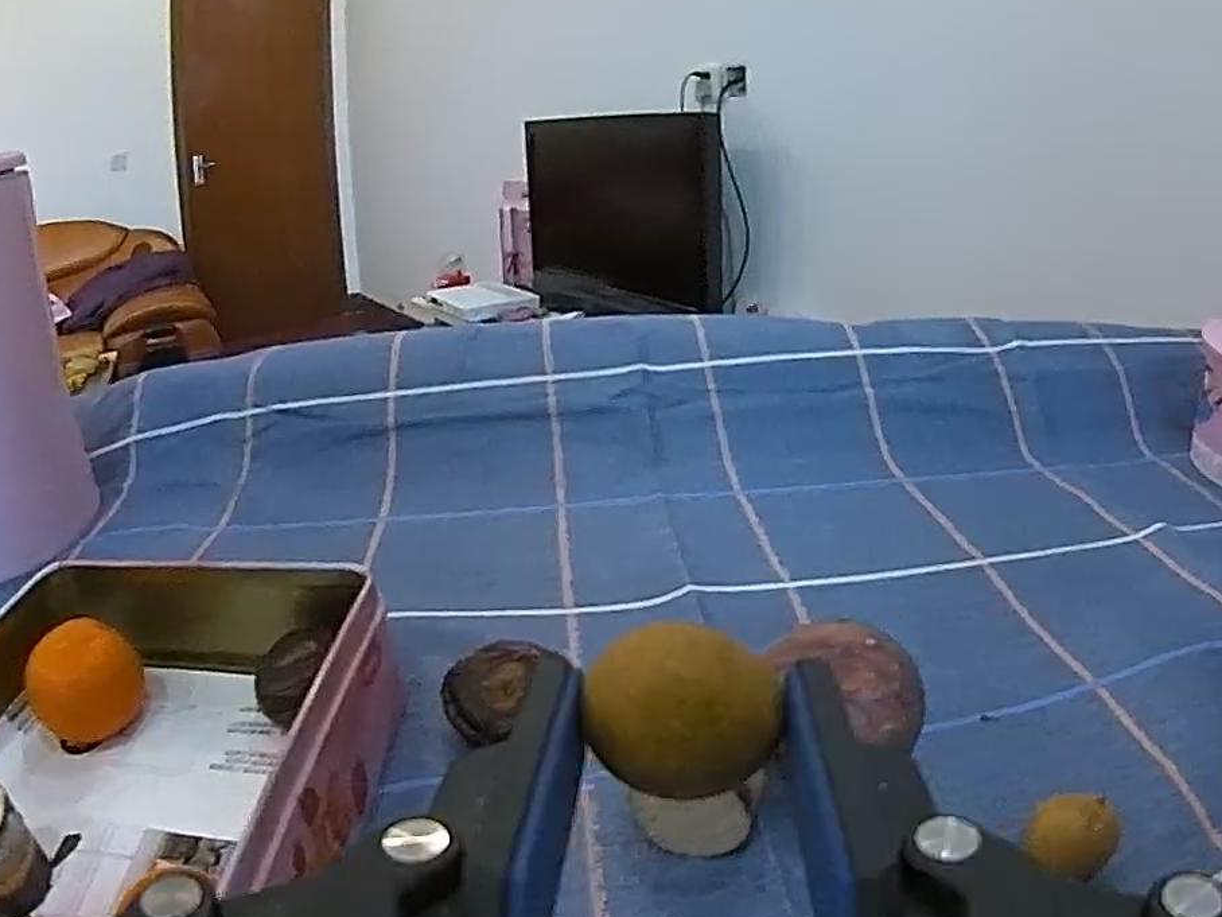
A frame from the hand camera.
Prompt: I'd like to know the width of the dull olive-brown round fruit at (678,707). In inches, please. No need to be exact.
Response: Approximately 1 inch

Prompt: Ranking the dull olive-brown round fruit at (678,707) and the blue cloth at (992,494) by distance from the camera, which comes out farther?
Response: The blue cloth

